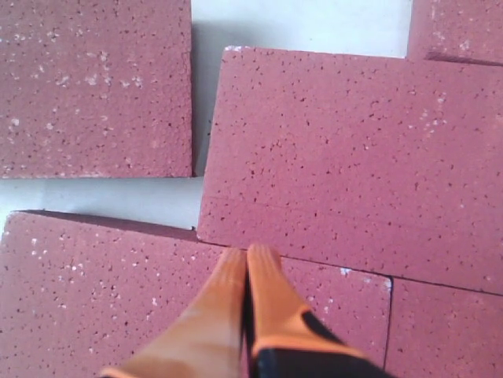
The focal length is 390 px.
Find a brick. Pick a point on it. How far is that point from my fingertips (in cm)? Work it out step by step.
Where the fingertips would meet: pixel (248, 275), depth ≈ 12.0 cm
Brick: pixel (358, 163), depth ≈ 21.5 cm
Forward = object depth - fingertip depth = 21.5 - 12.0 = 9.5 cm
Right of the fingertips ≈ 6.1 cm
Down from the fingertips ≈ -3.7 cm
Straight-line distance = sqrt(forward^2 + right^2 + down^2) = sqrt(9.5^2 + 6.1^2 + (-3.7)^2) = 11.9 cm
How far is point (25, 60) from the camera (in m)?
0.225
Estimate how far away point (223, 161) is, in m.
0.227
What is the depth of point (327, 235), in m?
0.214
